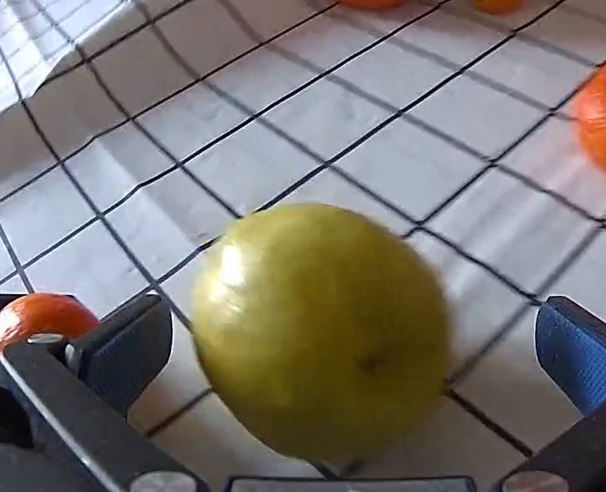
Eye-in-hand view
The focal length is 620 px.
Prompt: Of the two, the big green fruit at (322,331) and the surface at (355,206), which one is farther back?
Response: surface at (355,206)

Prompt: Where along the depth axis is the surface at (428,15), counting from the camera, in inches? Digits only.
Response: 11.8

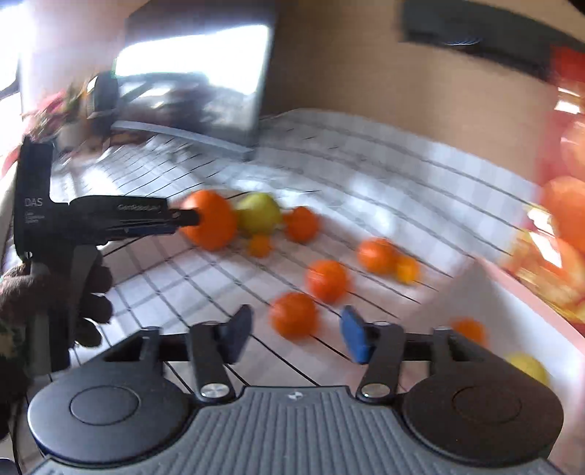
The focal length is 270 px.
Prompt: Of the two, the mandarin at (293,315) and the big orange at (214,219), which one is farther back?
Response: big orange

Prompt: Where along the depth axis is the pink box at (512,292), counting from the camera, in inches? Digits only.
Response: 9.0

